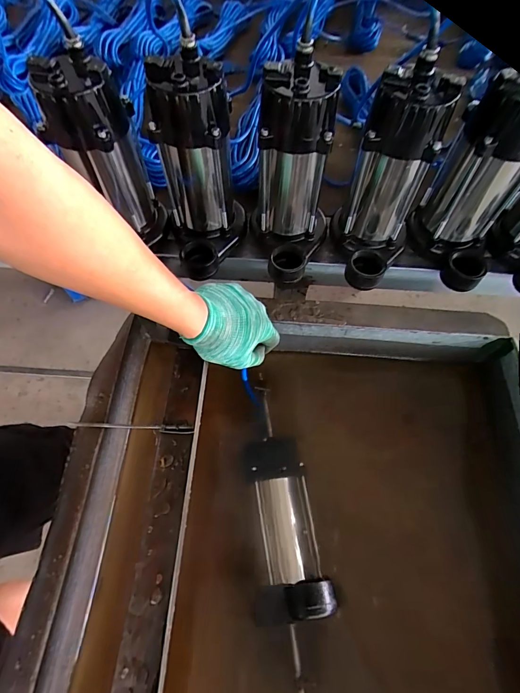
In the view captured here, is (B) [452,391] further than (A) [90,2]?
No

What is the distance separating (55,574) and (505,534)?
557 mm

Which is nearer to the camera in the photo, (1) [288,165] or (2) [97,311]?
(1) [288,165]

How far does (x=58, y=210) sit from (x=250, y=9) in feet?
3.520

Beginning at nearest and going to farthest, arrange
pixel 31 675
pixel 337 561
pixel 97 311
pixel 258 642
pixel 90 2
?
pixel 31 675
pixel 258 642
pixel 337 561
pixel 90 2
pixel 97 311

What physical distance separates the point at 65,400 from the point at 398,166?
1.277 metres

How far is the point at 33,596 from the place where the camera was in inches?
14.21

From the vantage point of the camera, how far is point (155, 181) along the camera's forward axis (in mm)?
639

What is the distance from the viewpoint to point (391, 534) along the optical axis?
0.549 meters

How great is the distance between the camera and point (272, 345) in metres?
0.490

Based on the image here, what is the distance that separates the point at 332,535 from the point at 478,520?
0.212m

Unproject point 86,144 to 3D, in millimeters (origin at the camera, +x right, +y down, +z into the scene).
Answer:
(-205, -238, 419)

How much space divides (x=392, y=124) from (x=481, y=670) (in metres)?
0.660

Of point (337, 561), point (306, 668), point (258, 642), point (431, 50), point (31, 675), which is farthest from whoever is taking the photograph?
point (337, 561)

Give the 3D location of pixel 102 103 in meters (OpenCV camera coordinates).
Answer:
(-0.176, -0.272, 0.398)

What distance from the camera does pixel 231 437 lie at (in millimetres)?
596

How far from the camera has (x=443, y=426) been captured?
56.0 cm

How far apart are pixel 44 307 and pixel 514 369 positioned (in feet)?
5.337

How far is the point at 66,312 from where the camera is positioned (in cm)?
148.1

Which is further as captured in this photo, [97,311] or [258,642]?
[97,311]

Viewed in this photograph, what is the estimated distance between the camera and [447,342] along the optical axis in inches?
21.31

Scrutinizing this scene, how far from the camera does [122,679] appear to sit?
32.5 cm

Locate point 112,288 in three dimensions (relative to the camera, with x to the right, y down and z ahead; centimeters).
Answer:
(-12.7, -5.0, 30.5)
